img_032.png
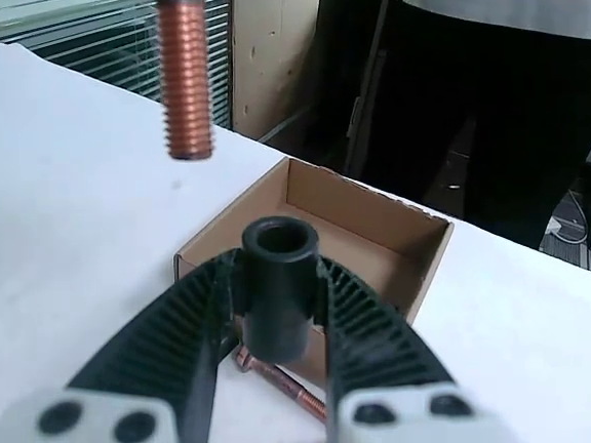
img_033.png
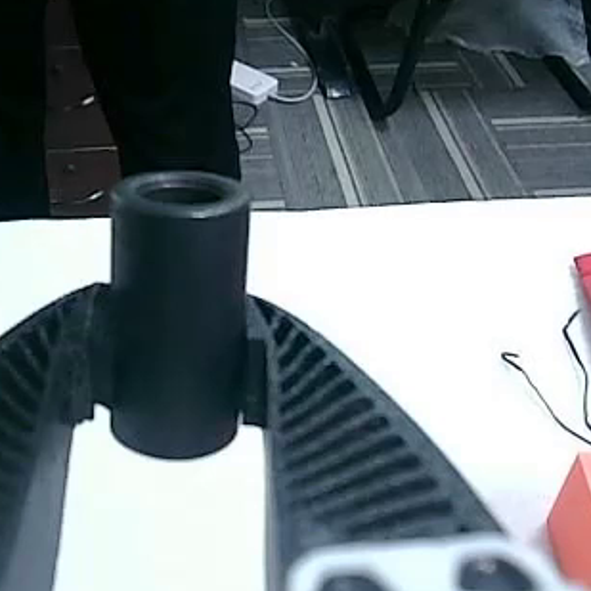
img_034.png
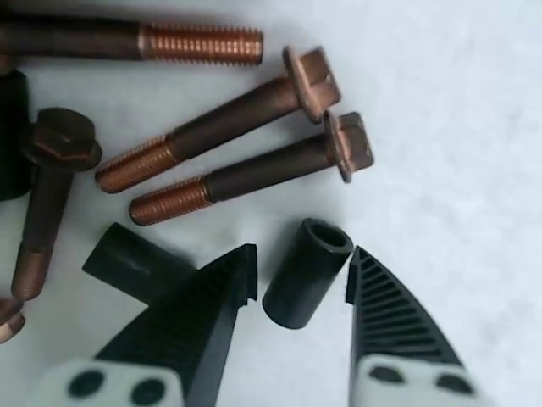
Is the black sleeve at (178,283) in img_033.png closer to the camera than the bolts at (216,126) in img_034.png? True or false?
false
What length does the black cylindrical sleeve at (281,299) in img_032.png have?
44 millimeters
